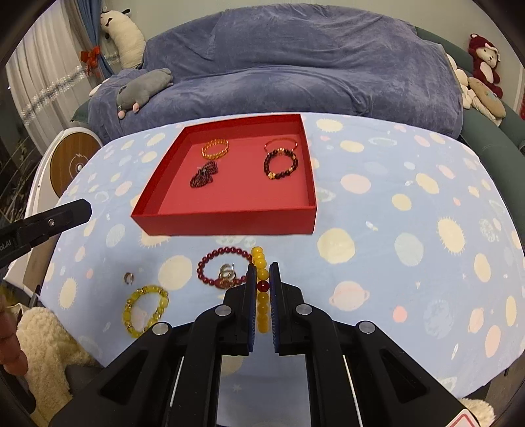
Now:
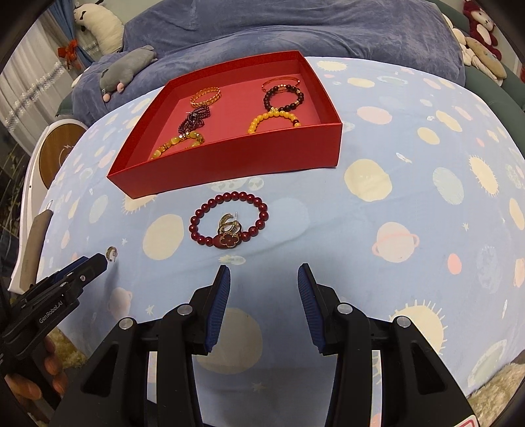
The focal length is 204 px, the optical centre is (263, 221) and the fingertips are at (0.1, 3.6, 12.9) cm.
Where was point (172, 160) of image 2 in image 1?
[187, 217]
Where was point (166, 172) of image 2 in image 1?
[181, 223]
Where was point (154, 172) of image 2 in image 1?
[171, 221]
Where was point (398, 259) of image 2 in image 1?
[349, 308]
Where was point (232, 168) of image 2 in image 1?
[233, 228]
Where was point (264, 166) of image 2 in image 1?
[257, 229]
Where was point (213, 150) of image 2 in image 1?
[220, 215]
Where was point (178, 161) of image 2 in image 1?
[192, 218]
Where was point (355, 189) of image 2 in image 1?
[324, 253]
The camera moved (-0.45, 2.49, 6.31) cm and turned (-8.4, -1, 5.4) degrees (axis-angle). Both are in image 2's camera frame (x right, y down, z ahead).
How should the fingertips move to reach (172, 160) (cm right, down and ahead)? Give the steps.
In image 1: (187, 217)
Lens distortion: too large to triangulate
Depth: about 16.4 cm
Right of the camera: about -8.2 cm
Down from the camera: about -5.4 cm
From the fingertips = (right, down, depth) - fingertips = (-8.2, -5.4, 16.4) - (0.1, 3.6, 12.9) = (-8.3, -9.0, 3.5) cm
Between the fingers? no
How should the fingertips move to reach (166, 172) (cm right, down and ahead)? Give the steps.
In image 1: (181, 223)
Lens distortion: too large to triangulate
Depth: about 17.7 cm
Right of the camera: about -9.3 cm
Down from the camera: about -4.7 cm
From the fingertips = (right, down, depth) - fingertips = (-9.3, -4.7, 17.7) - (0.1, 3.6, 12.9) = (-9.4, -8.3, 4.8) cm
Between the fingers? no
